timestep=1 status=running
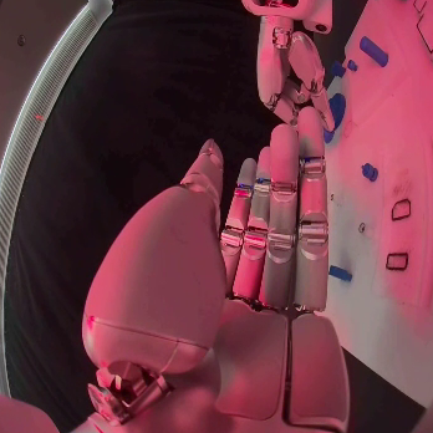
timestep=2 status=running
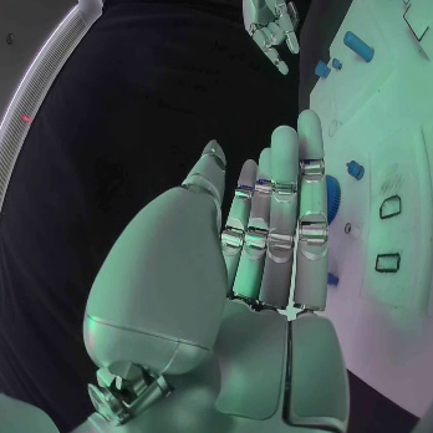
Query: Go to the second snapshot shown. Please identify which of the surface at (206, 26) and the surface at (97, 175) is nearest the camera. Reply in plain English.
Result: I'd say the surface at (97, 175).
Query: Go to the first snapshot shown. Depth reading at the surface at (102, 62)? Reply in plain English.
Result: The surface at (102, 62) sits about 28.9 in away.
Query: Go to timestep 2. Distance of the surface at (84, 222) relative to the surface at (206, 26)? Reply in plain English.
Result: That's roughly 41.8 in.
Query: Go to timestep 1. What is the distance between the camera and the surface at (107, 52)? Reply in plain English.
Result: Maybe 29.2 in.
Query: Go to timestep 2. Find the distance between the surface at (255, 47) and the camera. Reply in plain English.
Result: About 28.9 in.
